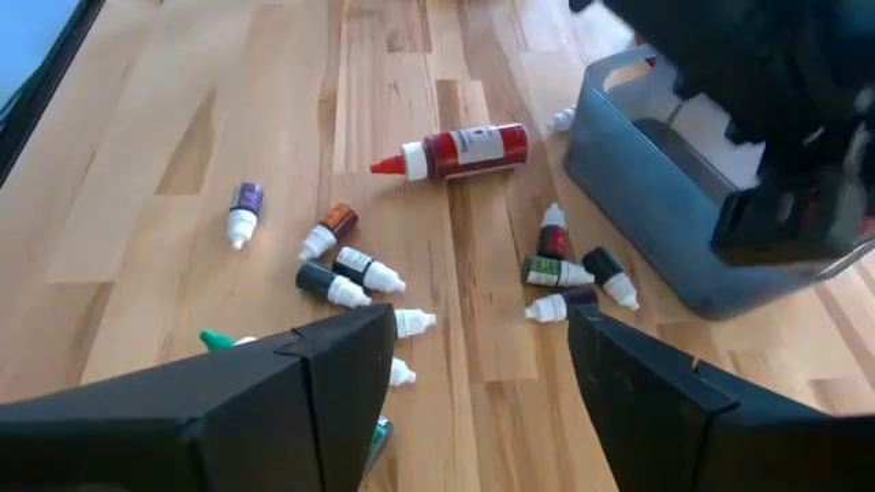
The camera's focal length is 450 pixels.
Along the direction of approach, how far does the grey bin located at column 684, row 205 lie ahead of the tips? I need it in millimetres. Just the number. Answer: 167
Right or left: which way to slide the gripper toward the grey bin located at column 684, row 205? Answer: right
